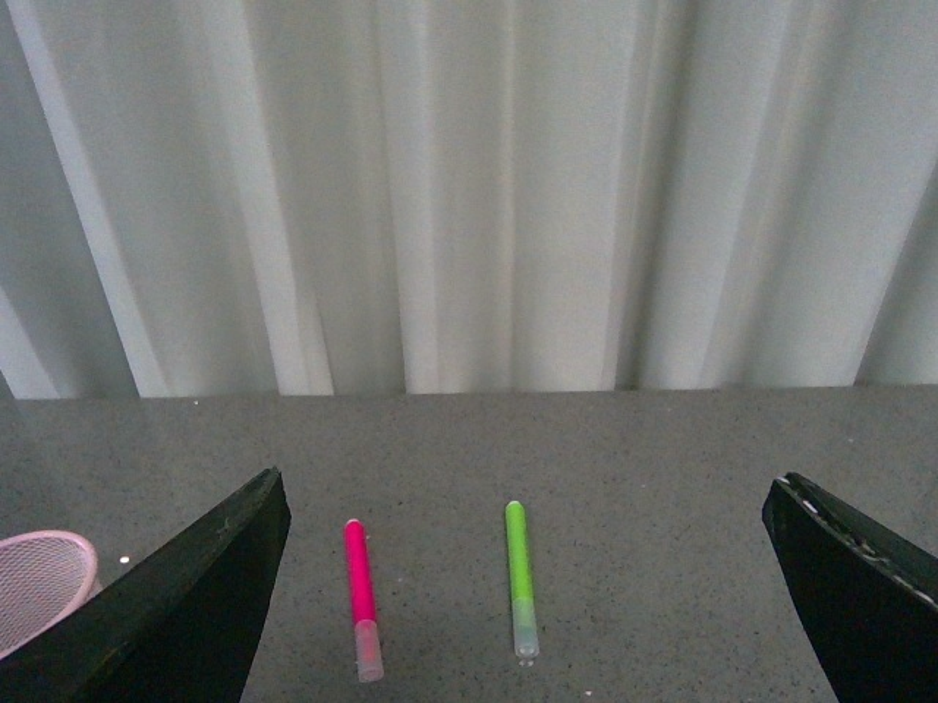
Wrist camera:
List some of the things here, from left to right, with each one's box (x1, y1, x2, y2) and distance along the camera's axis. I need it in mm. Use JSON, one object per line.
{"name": "pink marker", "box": [344, 520, 384, 682], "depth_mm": 395}
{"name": "green marker", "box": [506, 501, 539, 665], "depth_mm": 383}

